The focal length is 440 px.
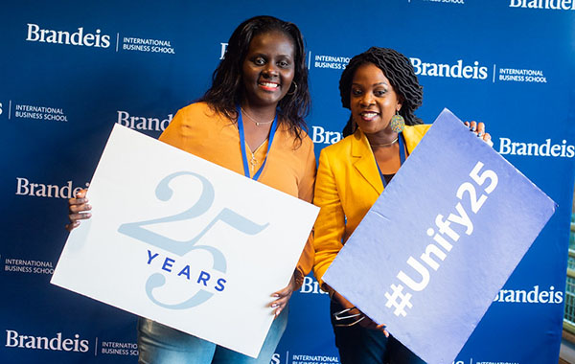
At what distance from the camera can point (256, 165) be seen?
1.38 metres

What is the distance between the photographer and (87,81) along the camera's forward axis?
2.29 metres

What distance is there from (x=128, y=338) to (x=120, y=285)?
133 cm

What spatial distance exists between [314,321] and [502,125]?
152 cm

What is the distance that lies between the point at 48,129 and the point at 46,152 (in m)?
0.12

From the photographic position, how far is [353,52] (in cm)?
236

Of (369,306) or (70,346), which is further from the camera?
(70,346)

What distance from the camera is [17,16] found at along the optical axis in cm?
229

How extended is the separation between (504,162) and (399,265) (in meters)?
0.42

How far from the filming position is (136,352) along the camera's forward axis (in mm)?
2430

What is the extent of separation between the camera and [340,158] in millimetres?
1391

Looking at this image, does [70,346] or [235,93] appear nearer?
[235,93]

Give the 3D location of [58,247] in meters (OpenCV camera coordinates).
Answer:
(-1.24, 0.36, 2.36)

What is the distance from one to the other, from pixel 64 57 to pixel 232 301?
1.73m

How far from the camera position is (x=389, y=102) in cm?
136

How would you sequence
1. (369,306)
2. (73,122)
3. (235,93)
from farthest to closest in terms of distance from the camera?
(73,122)
(235,93)
(369,306)

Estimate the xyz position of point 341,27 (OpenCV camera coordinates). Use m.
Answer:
(0.29, -0.83, 2.34)

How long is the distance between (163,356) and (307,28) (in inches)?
69.1

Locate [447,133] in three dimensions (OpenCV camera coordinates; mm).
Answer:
(452, -137, 1232)

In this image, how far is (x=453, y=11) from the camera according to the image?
2385 mm

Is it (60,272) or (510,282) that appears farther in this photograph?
(510,282)

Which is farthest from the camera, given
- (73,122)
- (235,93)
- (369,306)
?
(73,122)

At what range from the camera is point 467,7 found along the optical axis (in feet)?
7.84
